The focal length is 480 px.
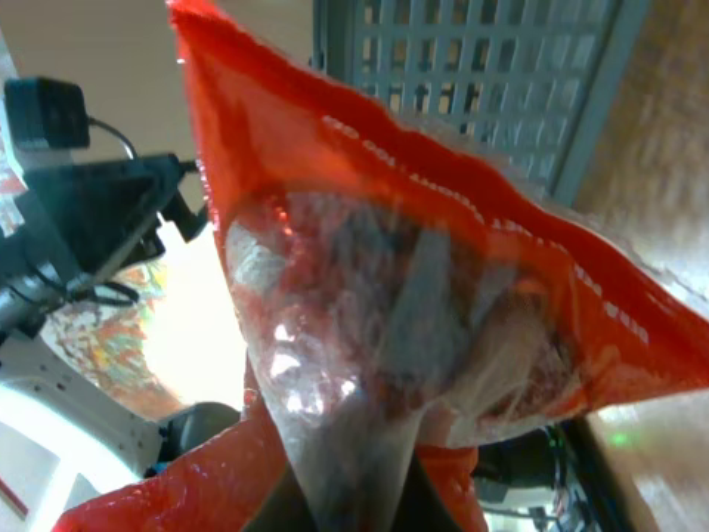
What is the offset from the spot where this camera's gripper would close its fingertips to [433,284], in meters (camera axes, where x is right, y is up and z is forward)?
(0.016, 0.031, 0.000)

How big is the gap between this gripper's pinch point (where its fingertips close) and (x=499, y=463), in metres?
0.449

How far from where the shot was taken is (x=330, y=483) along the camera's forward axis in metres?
0.066

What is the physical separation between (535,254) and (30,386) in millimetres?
412

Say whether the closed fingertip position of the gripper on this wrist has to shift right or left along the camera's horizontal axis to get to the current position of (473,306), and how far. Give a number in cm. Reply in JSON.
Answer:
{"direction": "right", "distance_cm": 2.5}

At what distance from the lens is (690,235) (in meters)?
0.364

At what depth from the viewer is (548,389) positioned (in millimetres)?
104

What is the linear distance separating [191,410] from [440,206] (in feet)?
1.561

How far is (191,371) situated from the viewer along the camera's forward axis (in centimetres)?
328.4

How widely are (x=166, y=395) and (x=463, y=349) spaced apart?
11.951 feet

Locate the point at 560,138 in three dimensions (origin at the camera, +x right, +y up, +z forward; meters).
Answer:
(0.200, 0.124, 0.463)

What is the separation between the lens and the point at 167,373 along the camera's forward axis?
3278mm

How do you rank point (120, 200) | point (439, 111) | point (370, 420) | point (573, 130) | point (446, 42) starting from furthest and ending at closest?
1. point (573, 130)
2. point (439, 111)
3. point (446, 42)
4. point (120, 200)
5. point (370, 420)

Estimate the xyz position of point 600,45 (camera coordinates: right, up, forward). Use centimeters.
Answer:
(21.3, 19.2, 41.2)

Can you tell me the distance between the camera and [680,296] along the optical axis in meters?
0.373

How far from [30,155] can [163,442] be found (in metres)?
0.309

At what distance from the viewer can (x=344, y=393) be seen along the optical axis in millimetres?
85

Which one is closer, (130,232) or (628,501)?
(130,232)

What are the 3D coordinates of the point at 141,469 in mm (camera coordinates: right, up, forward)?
(-199, -189, 443)

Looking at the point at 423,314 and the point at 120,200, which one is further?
the point at 120,200

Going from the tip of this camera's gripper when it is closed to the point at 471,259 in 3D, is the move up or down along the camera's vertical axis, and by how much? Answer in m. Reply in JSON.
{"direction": "up", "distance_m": 0.036}

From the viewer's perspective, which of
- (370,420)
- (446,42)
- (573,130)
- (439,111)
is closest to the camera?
(370,420)

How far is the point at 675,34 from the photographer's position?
1.233ft

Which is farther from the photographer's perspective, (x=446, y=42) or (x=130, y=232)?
(x=446, y=42)

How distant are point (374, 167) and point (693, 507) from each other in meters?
0.420

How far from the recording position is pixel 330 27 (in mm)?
353

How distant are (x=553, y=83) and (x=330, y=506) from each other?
448mm
